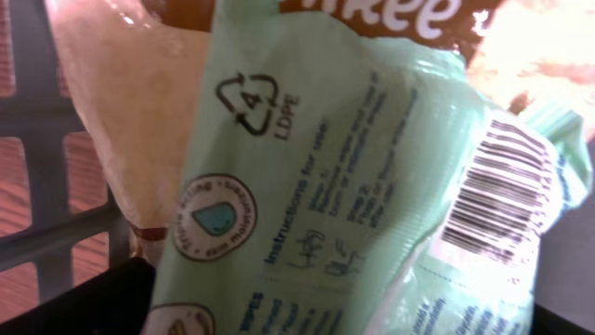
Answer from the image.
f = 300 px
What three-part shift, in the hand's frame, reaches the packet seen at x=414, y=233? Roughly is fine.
2 cm to the right, 4 cm up and 3 cm back from the fingertips.
